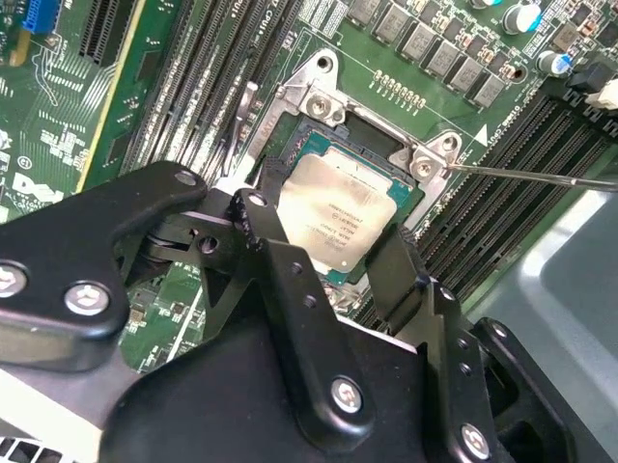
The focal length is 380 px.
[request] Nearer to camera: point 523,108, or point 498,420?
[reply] point 498,420
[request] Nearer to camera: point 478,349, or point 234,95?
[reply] point 478,349
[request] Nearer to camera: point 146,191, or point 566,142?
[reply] point 146,191
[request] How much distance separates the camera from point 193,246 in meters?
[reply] 0.104
